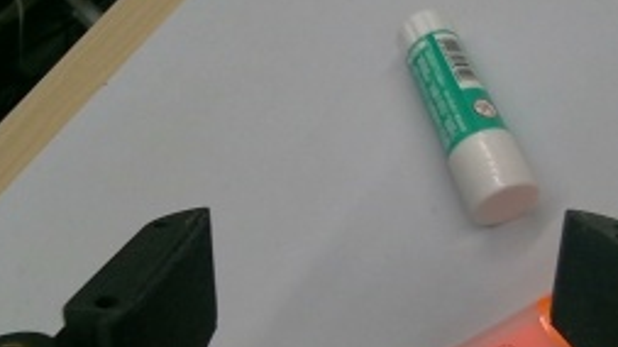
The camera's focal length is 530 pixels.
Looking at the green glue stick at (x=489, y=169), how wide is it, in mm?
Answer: 22 millimeters
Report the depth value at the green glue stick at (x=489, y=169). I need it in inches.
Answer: 7.4 inches
